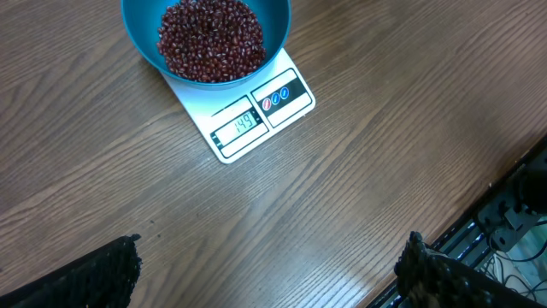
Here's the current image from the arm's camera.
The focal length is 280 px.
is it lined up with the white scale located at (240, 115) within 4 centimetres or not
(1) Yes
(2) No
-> (2) No
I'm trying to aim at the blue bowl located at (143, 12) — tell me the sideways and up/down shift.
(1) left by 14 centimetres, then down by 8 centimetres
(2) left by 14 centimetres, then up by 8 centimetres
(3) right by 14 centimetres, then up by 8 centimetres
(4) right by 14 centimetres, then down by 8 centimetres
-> (2) left by 14 centimetres, then up by 8 centimetres
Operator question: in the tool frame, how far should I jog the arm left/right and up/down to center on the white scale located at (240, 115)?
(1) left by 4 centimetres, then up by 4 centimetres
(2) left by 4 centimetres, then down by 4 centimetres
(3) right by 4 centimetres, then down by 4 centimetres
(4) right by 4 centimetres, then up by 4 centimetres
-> (2) left by 4 centimetres, then down by 4 centimetres
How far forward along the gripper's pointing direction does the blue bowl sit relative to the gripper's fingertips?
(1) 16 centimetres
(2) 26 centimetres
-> (2) 26 centimetres
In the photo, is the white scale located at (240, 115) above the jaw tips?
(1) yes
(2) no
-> (1) yes
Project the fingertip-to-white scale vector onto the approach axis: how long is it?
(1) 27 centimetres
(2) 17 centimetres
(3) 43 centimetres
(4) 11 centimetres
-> (1) 27 centimetres
